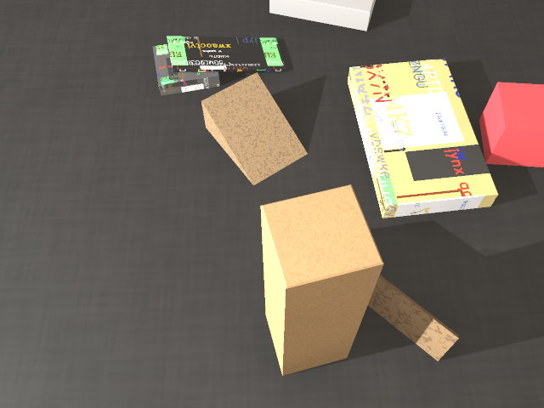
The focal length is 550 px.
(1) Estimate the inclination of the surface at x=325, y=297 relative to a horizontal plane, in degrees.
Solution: 90 deg.
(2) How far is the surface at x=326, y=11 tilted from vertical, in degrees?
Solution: 0 deg.
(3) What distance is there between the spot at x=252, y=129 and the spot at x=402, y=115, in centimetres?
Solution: 12.1 cm.
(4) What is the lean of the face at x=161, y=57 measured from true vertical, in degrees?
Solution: 90 deg.
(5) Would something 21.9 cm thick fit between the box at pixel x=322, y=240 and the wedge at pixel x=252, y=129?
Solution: No.
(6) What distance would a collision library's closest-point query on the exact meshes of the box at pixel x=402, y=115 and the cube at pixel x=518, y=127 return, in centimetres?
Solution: 0.9 cm.
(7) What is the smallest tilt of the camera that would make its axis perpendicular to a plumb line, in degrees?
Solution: 59 deg.
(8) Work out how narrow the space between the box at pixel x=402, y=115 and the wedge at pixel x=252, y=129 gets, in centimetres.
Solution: 4.7 cm.
